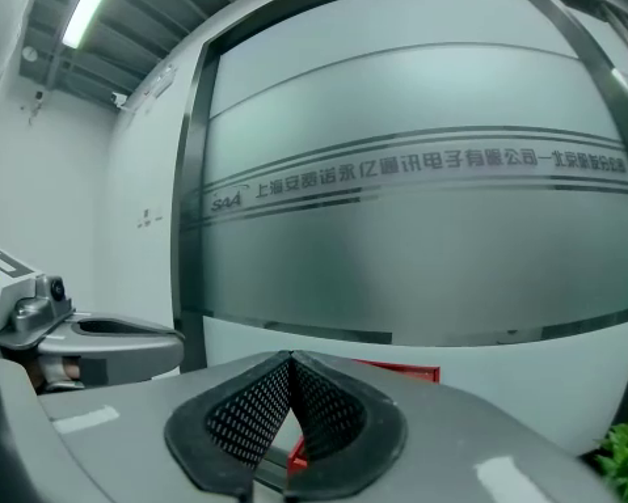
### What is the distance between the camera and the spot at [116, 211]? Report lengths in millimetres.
1171 mm

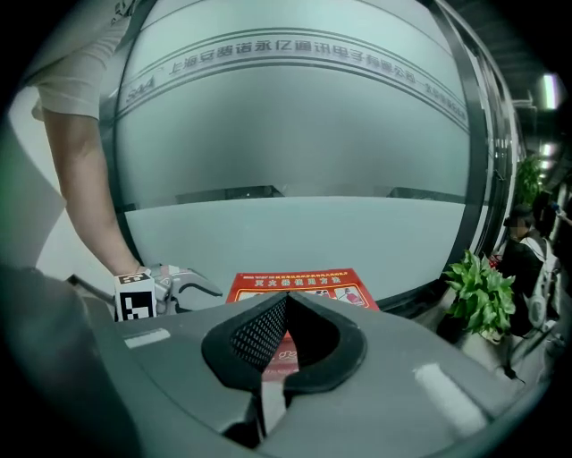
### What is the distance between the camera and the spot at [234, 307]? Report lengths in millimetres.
76 mm

